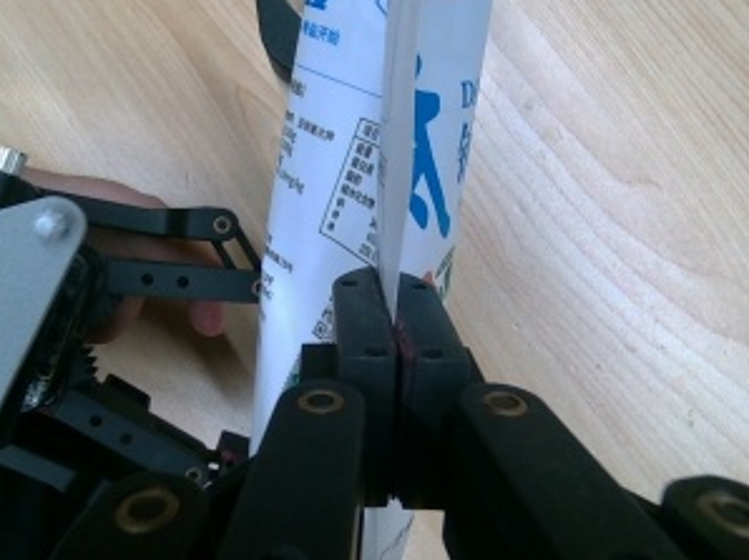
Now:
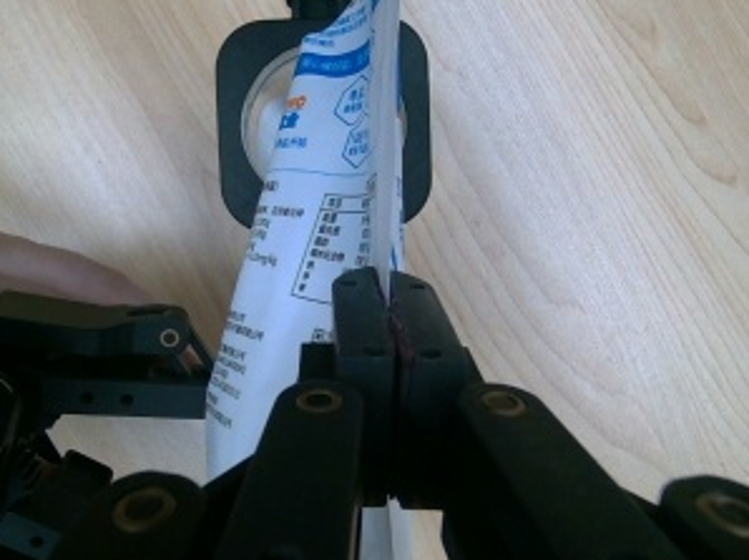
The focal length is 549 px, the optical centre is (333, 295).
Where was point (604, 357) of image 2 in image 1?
[691, 235]
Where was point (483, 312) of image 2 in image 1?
[550, 203]
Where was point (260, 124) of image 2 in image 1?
out of view
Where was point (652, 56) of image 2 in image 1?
out of view
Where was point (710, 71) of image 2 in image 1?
out of view
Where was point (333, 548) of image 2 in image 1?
on the gripper
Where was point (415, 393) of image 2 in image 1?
on the gripper
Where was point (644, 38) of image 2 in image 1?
out of view
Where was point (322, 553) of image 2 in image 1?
on the gripper
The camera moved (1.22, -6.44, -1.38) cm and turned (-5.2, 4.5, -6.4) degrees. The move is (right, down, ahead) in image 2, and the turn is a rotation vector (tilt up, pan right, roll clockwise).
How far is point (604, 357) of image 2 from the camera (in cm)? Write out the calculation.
In image 1: (691, 235)
Lens distortion: small
With the camera's turn undone = (691, 235) rotated by (5.2, -4.5, 6.4) degrees = (643, 225)
Shift in y = 225 - 357 = -132 px
Pixels from centre = 225 - 295 = -70 px
Depth = (focal length * move down - pixels from centre * move ahead) / shift = (549 * (-6.44) - (-70) * (-1.38)) / (-132) = (-3535.56 - 96.6) / (-132) = -3632.16 / (-132) = 27.5 cm
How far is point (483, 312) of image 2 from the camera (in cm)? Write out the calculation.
In image 1: (550, 203)
Lens distortion: small
With the camera's turn undone = (550, 203) rotated by (5.2, -4.5, 6.4) degrees = (516, 177)
Shift in y = 177 - 312 = -135 px
Pixels from centre = 177 - 295 = -118 px
Depth = (focal length * move down - pixels from centre * move ahead) / shift = (549 * (-6.44) - (-118) * (-1.38)) / (-135) = (-3535.56 - 162.84) / (-135) = -3698.4 / (-135) = 27.4 cm
